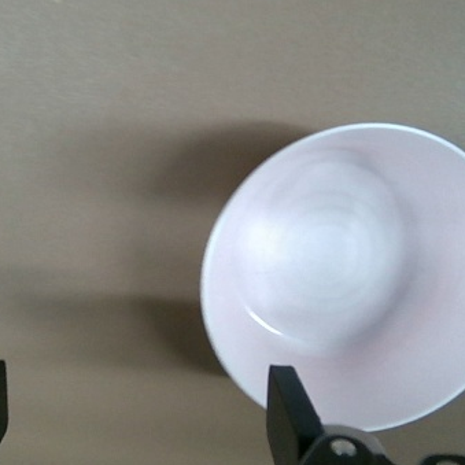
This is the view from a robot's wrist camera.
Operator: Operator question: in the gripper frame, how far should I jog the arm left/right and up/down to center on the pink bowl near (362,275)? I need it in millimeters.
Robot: Move 95 millimeters right and 24 millimeters up.
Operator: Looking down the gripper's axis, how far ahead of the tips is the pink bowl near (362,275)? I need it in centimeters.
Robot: Estimated 7.1 centimeters.
